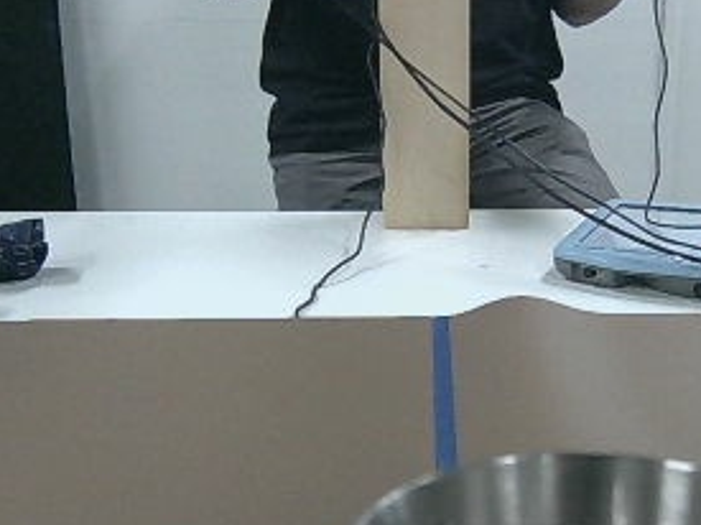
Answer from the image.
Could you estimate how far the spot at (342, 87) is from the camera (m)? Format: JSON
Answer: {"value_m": 1.634}
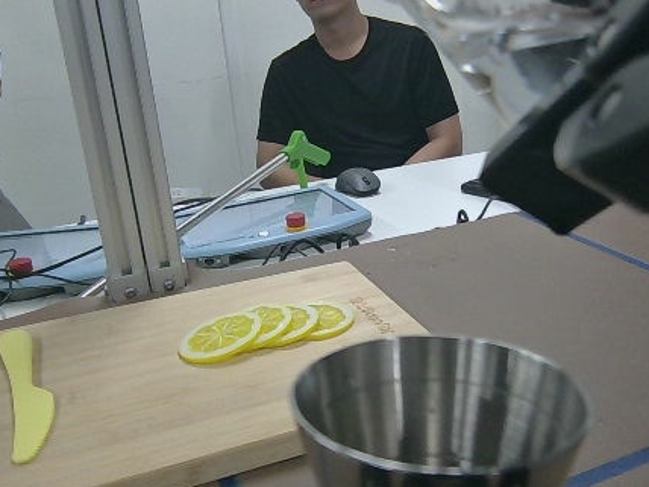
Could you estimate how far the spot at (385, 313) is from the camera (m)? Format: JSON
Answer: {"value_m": 0.522}
